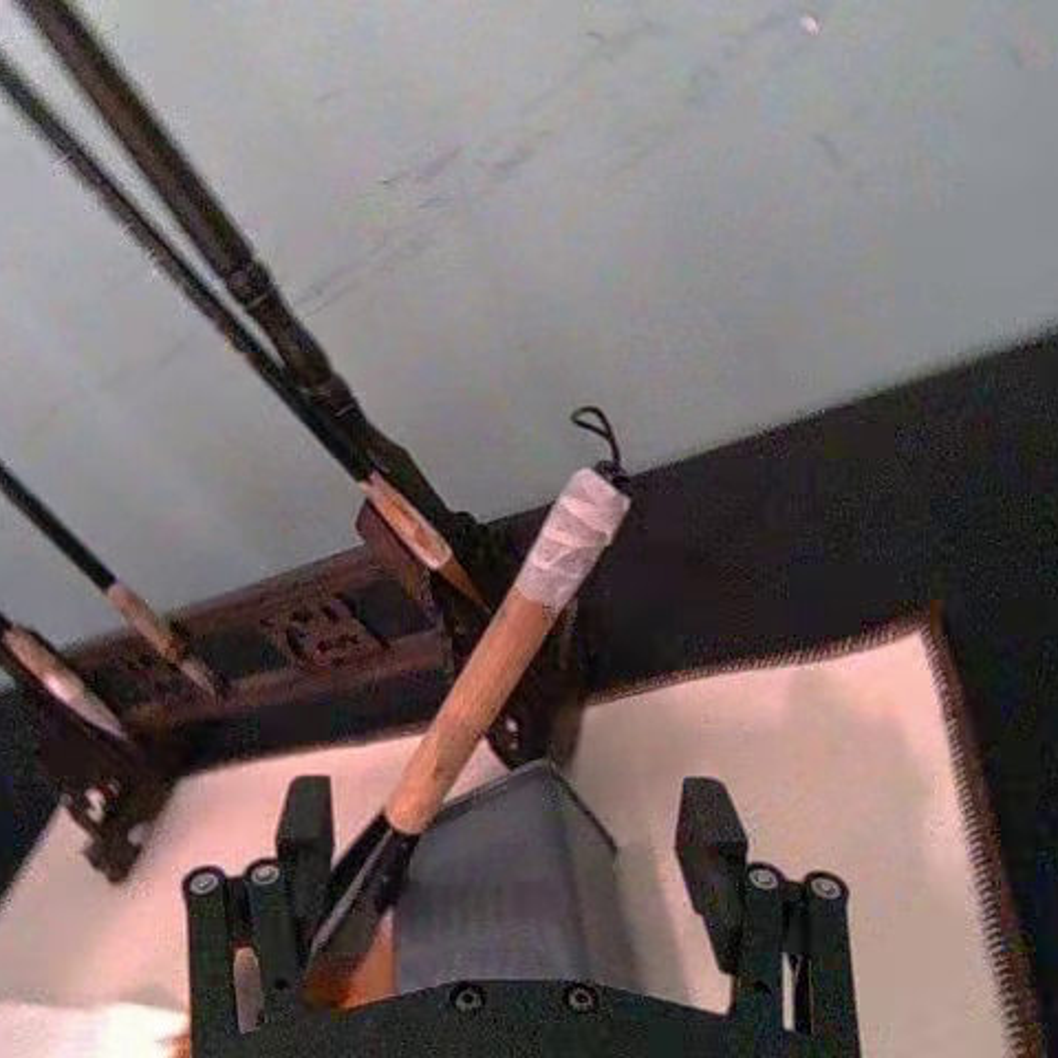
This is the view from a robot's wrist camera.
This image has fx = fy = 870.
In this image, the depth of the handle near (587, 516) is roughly 19.1 cm.
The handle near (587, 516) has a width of 1.3 cm.
